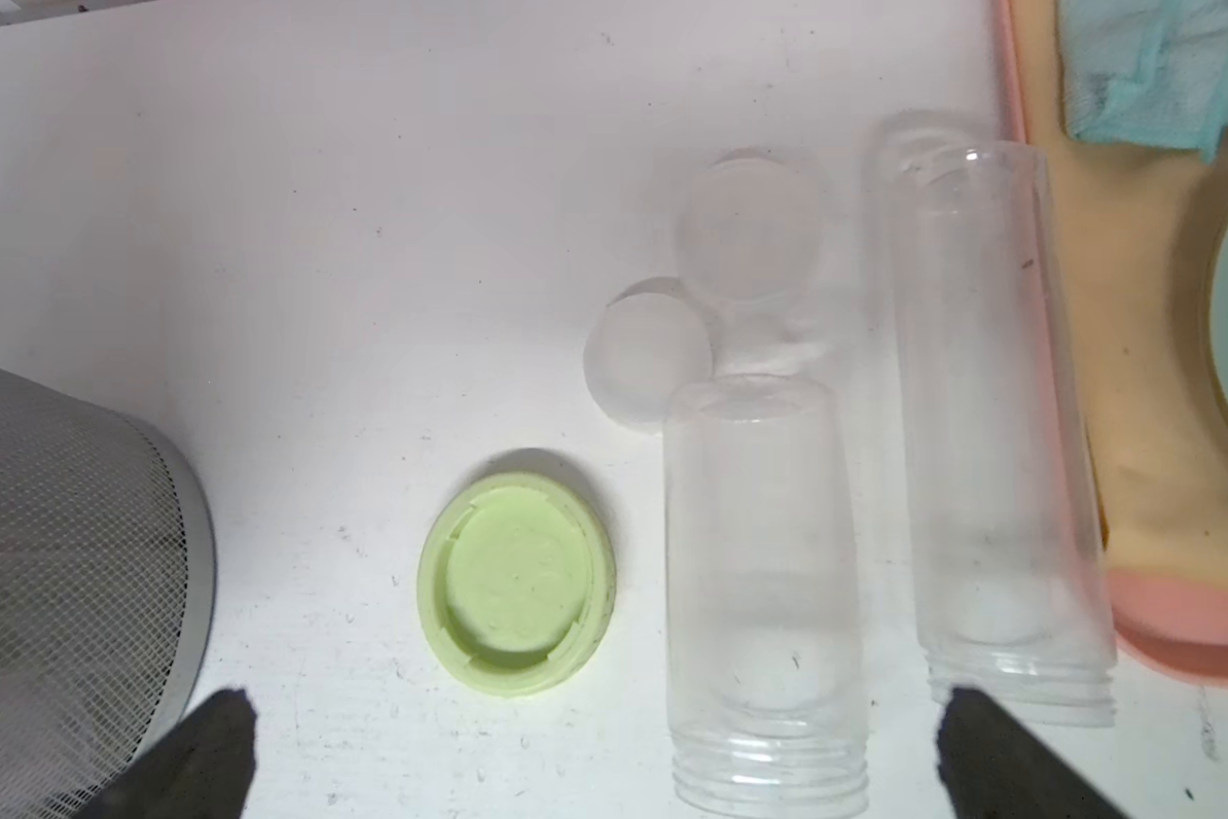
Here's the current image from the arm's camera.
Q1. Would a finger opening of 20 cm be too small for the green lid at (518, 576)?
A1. no

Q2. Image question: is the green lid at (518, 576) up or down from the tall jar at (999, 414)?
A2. down

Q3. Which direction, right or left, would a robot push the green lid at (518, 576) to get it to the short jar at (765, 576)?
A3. right

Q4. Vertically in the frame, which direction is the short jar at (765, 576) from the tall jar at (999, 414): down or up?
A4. down

